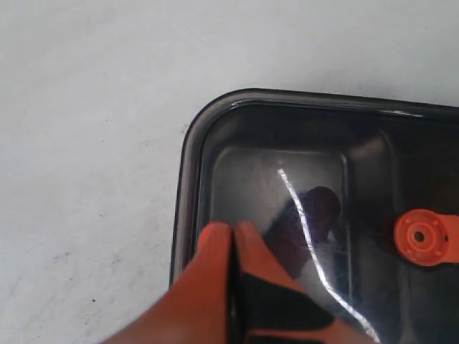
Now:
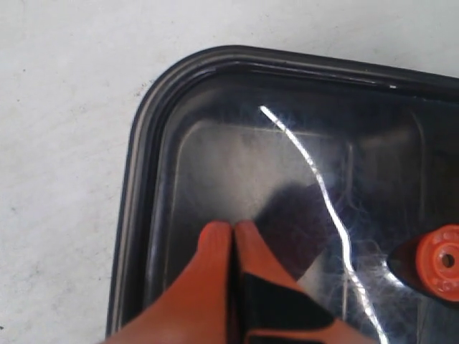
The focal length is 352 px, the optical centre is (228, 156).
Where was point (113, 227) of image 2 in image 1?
[169, 226]
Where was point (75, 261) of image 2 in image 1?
[143, 251]
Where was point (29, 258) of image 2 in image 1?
[112, 250]
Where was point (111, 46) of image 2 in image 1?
[163, 101]
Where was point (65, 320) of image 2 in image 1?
[137, 295]
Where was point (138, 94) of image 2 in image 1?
[183, 131]
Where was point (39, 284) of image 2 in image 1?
[119, 269]
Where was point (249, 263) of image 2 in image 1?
on the gripper
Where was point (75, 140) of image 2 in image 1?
[141, 166]
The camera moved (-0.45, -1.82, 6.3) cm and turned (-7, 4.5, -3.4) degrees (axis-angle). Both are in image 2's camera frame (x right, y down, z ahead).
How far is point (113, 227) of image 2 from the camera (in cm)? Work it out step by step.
Same point in image 1: (169, 226)
Lens distortion: small
Without the rotation = (169, 226) rotated by (7, -4.5, 3.4) degrees = (139, 179)
Parallax in y = 179 - 227 = -48 px
Pixels from centre = 179 - 156 = 23 px
Depth = (focal length * move down - pixels from centre * move ahead) / parallax = (352 * (-1.82) - 23 * 6.3) / (-48) = (-640.64 - 144.9) / (-48) = -785.54 / (-48) = 16.4 cm
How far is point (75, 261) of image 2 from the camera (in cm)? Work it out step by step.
Same point in image 1: (143, 251)
Lens distortion: small
Without the rotation = (143, 251) rotated by (7, -4.5, 3.4) degrees = (111, 202)
Parallax in y = 202 - 261 = -59 px
Pixels from centre = 202 - 156 = 46 px
Depth = (focal length * move down - pixels from centre * move ahead) / parallax = (352 * (-1.82) - 46 * 6.3) / (-59) = (-640.64 - 289.8) / (-59) = -930.44 / (-59) = 15.8 cm
